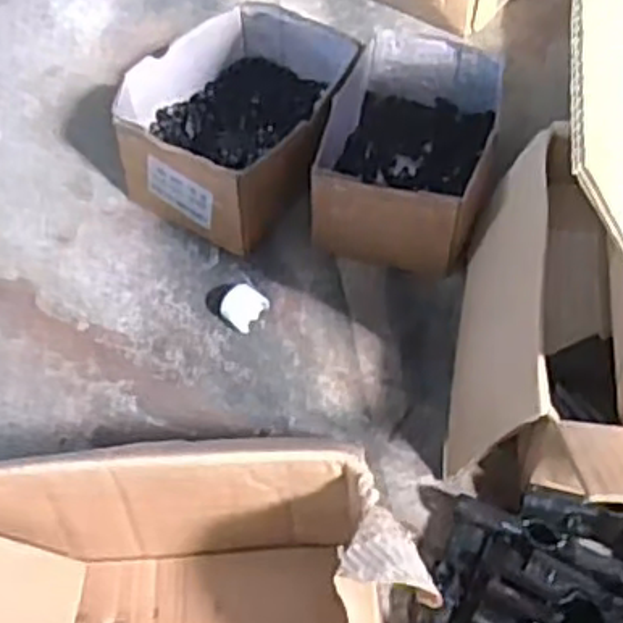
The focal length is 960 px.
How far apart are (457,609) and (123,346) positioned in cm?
35.5

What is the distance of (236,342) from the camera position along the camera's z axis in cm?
82.2

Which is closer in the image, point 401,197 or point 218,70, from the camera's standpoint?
point 401,197

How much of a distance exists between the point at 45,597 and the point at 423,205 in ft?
1.369

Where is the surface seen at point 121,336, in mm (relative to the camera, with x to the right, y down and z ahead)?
(-160, 22, 828)

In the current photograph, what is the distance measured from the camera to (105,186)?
0.926 m

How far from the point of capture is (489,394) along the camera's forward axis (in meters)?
0.714

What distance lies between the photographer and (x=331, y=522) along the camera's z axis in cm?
67.2

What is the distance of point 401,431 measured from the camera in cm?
76.6

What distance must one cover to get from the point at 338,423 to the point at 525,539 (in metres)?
0.179

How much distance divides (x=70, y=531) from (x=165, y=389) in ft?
0.522

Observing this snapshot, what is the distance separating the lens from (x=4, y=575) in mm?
633

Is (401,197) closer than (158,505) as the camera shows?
No

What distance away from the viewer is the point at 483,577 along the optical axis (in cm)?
67.2

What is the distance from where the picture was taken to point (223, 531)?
2.218 feet

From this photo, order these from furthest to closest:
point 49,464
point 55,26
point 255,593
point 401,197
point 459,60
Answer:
point 55,26 > point 459,60 > point 401,197 > point 255,593 > point 49,464

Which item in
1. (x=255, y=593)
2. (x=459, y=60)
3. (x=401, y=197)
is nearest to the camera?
(x=255, y=593)

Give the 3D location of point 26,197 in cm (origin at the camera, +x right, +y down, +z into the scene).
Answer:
(-26.6, -10.6, 92.3)

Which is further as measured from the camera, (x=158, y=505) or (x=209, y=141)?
(x=209, y=141)

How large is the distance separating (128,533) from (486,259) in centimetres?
35.6

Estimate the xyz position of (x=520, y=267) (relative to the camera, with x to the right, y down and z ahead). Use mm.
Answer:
(157, -33, 715)

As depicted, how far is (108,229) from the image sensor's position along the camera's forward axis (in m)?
0.898

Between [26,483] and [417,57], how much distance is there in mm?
535
